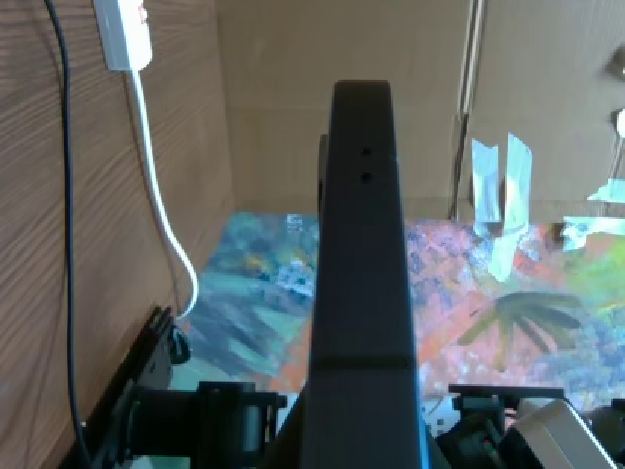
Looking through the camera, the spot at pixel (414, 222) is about 100 cm away.
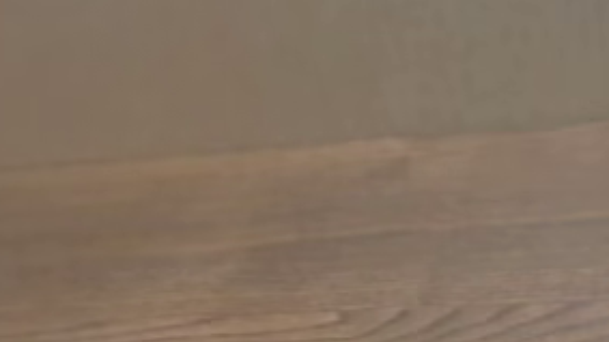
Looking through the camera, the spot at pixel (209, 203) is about 57 cm away.
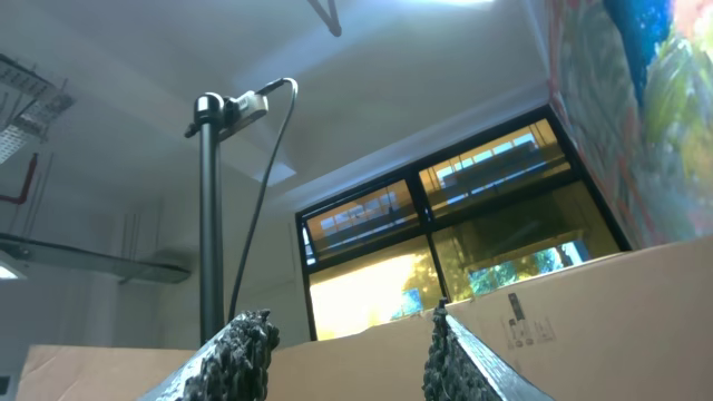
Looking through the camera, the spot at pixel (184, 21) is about 217 cm away.
